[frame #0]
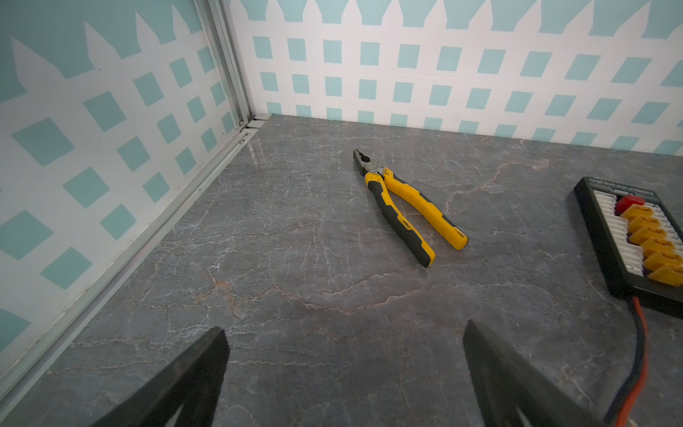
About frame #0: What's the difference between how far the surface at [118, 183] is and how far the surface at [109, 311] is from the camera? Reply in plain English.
By about 8.1 cm.

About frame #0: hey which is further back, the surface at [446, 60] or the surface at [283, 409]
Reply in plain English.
The surface at [446, 60] sits farther back.

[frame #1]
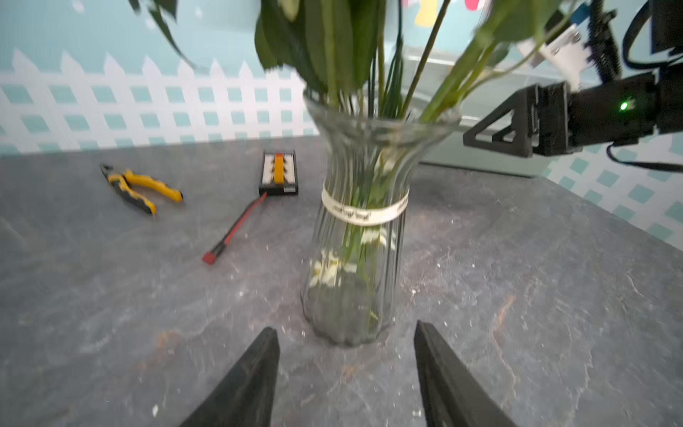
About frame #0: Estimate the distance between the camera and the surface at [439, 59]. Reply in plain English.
36.3 cm, roughly.

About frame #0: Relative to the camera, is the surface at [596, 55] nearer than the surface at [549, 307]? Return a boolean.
False

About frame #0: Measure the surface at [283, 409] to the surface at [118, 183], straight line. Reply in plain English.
It comes to 29.4 cm.

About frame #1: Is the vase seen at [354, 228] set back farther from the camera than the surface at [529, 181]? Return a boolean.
False

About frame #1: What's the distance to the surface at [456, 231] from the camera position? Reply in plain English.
The surface at [456, 231] sits about 41.9 cm away.

